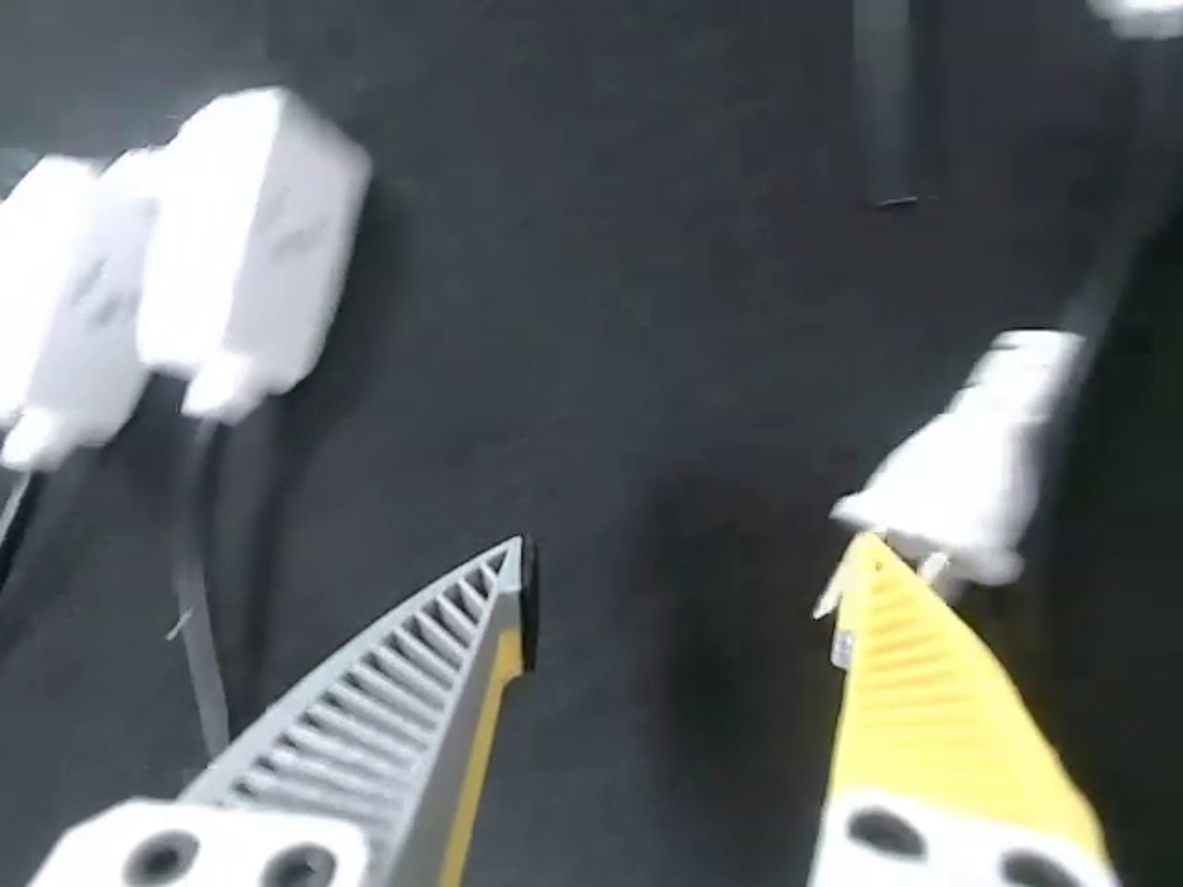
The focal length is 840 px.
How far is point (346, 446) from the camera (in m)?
0.173
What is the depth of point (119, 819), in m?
0.074
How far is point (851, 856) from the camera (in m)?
0.072
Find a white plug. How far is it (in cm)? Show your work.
Pixel: (265, 183)
Opposite edges: (201, 416), (283, 92)
Size in the image = sqrt((283 - 201)^2 + (416 - 92)^2) = 334 px
True size: about 6.5 cm
Depth = focal length * true size / size in the image = 840 * 6.5 / 334 = 16.3 cm
